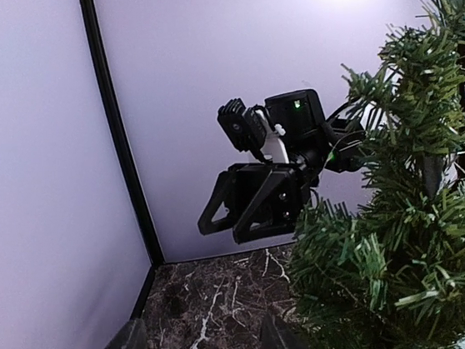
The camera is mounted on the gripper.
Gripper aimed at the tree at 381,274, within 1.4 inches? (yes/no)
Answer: No
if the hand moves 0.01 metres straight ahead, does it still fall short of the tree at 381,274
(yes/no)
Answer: Yes
